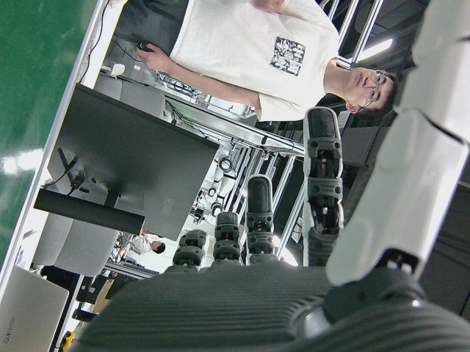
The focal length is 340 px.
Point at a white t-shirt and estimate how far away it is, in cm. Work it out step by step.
Position in the image: (275, 55)
Opposite edges: (173, 60), (329, 60)
Span in the image = 329 − 173 = 156 px
Real span ≈ 57.9 cm
Depth = focal length × real span ÷ span in the image = 340 × 57.9 ÷ 156 = 126.2 cm
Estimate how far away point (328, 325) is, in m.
0.082
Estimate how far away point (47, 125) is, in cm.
23.0
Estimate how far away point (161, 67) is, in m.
1.241
